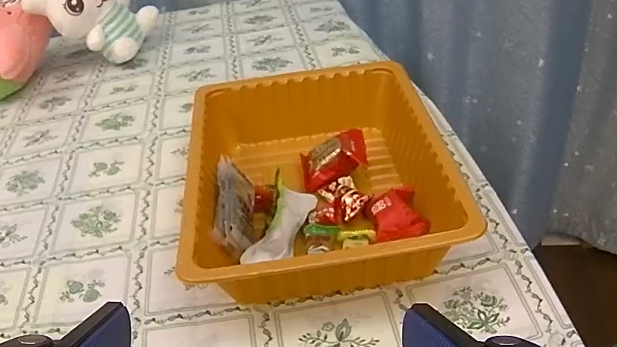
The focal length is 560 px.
[request] Looking at the picture, what's the actual width of the orange container in millimetres?
[reply] 215 mm
[request] Work out which of the orange container and the white bunny plush is closer to the camera.
[reply] The orange container
